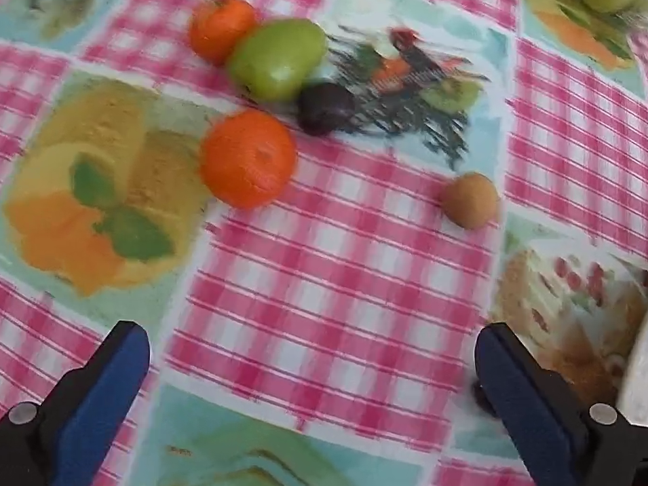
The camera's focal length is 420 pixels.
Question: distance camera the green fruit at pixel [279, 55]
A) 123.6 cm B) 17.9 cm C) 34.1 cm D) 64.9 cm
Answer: B)

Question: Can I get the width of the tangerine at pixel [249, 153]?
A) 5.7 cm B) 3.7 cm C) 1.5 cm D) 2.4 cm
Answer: B)

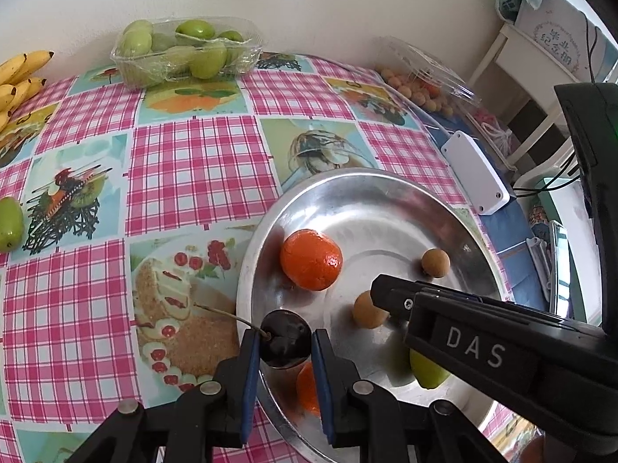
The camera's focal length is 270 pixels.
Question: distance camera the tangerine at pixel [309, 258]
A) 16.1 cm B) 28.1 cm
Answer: A)

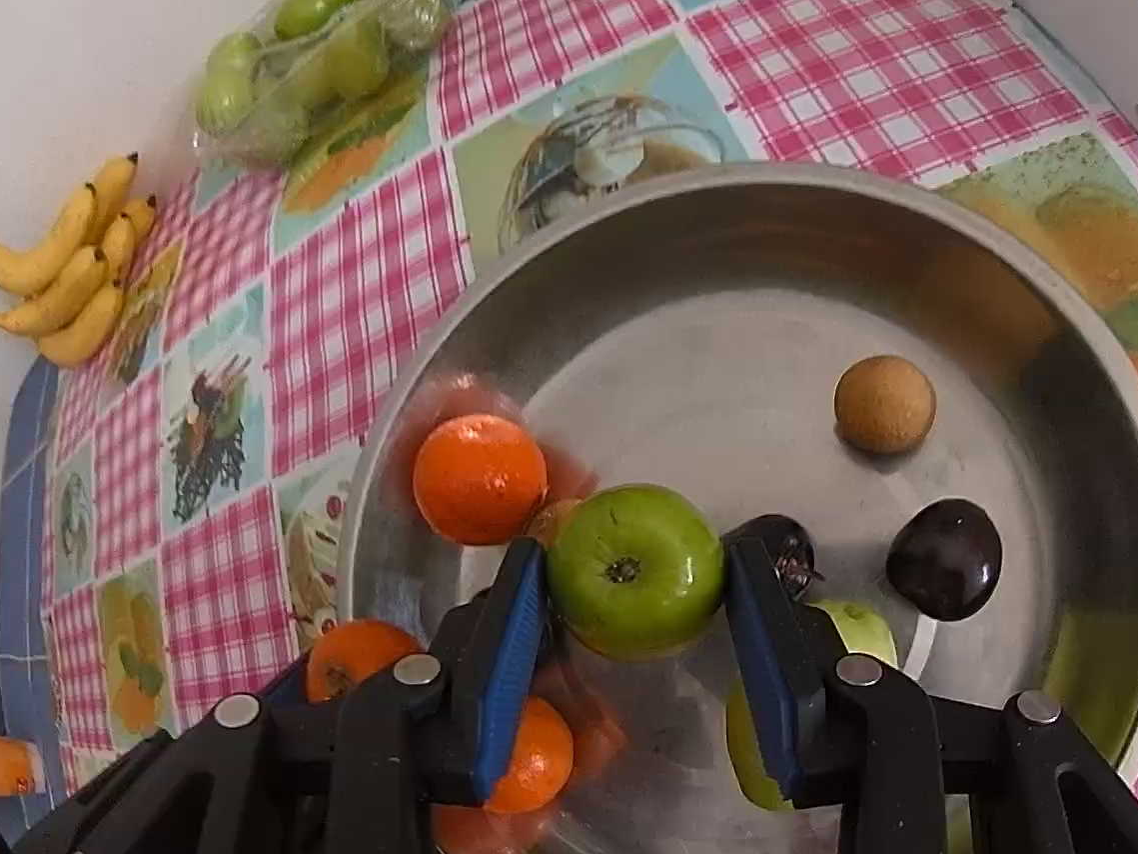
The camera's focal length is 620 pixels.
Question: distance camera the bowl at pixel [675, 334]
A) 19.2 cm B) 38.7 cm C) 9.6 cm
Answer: A)

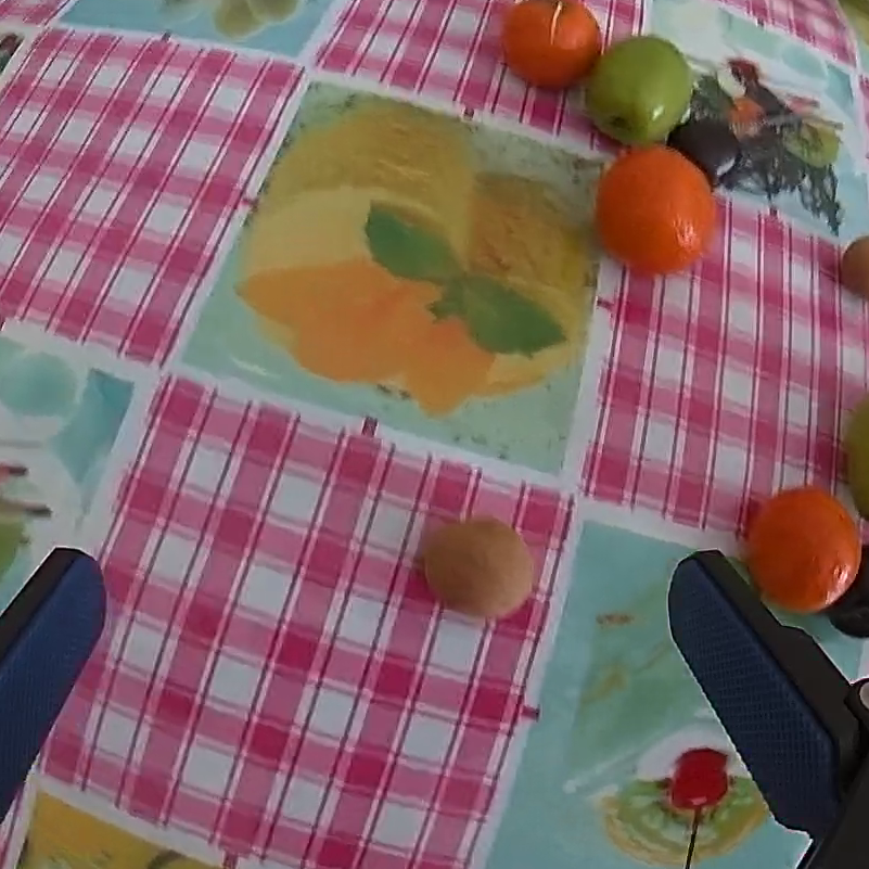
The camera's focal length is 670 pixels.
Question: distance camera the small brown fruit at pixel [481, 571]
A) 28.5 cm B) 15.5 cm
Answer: B)

